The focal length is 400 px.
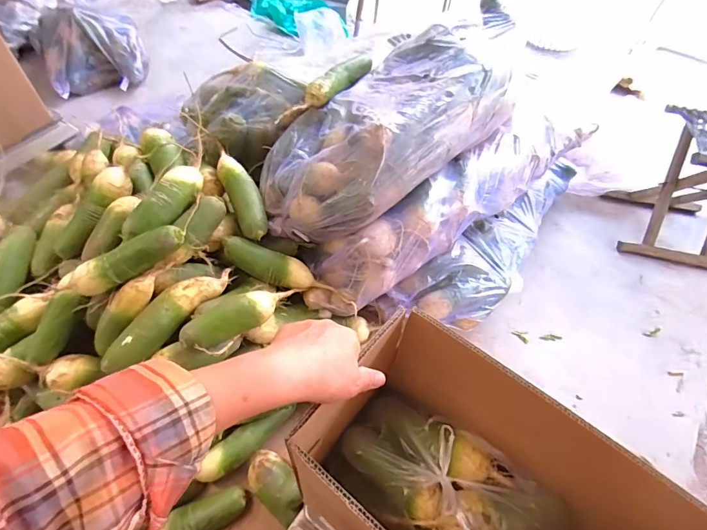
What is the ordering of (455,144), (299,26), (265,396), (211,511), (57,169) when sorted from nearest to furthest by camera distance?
(265,396)
(211,511)
(455,144)
(57,169)
(299,26)

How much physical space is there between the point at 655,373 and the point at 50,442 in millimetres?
1107

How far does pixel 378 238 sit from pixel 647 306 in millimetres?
779

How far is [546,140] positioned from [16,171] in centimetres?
142.4

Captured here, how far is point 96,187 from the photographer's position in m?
0.73

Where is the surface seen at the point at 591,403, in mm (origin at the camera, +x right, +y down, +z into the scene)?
(498, 290, 846)

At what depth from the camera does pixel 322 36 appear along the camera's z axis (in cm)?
174.2

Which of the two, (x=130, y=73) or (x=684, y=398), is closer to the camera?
(x=684, y=398)

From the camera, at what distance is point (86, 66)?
144.3 cm

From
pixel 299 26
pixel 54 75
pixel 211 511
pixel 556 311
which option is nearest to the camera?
pixel 211 511

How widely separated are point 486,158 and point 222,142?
1.796 feet

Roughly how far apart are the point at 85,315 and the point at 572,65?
6.182ft

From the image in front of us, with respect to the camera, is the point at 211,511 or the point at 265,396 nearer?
the point at 265,396

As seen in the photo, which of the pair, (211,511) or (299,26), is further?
(299,26)

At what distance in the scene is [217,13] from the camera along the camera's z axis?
80.26 inches

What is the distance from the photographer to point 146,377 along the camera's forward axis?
0.869 feet

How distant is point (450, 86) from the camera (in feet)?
2.45

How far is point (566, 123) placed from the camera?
3.276 feet

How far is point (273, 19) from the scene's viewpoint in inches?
75.45

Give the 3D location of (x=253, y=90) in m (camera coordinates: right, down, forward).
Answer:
(-0.206, -0.362, 0.838)

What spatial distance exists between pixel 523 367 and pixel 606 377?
0.593 feet

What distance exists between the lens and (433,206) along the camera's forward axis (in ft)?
2.53

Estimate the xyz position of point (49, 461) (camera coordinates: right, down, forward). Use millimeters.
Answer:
(-160, 104, 214)
